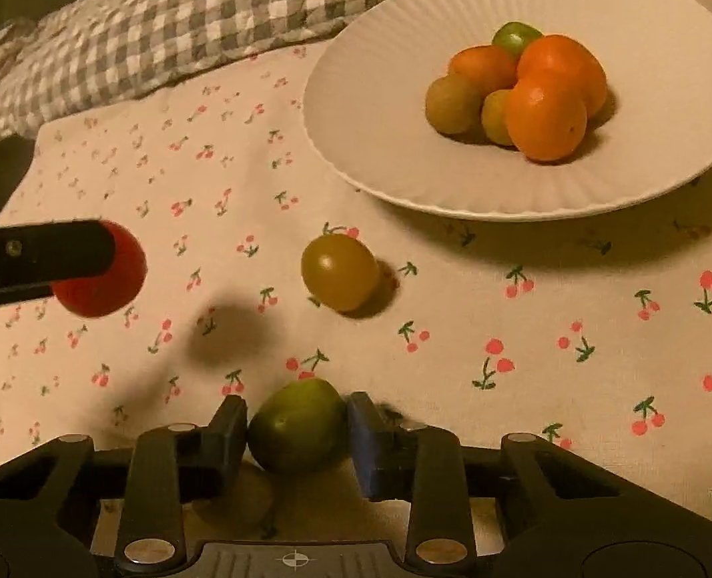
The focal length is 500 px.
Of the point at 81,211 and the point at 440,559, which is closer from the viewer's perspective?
the point at 440,559

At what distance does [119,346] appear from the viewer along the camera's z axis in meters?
0.234

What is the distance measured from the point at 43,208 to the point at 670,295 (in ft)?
1.449

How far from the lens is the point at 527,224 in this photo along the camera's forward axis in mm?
188

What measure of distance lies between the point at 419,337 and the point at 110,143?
0.340 metres

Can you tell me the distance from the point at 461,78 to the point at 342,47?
0.082 m

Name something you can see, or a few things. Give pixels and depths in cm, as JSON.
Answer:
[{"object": "olive-green tomato", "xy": [340, 271], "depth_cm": 18.6}, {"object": "white plate", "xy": [524, 189], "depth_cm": 17.1}, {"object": "green fruit", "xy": [297, 433], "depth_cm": 12.9}, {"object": "cherry-print cloth", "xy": [563, 305], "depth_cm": 16.6}]

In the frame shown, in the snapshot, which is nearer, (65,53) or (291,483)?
(291,483)

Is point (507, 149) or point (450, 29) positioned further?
point (450, 29)

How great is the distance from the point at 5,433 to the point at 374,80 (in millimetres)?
287

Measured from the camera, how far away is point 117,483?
8.1 cm

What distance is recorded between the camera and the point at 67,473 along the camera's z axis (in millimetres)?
69

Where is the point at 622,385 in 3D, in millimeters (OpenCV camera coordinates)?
(87, 31, 142)

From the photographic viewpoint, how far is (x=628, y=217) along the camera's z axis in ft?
0.574

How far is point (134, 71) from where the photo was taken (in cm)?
39.3

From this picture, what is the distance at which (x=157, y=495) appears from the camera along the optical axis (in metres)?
0.069

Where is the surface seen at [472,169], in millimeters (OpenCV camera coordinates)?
(48, -48, 196)

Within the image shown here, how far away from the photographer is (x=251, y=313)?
0.213 metres
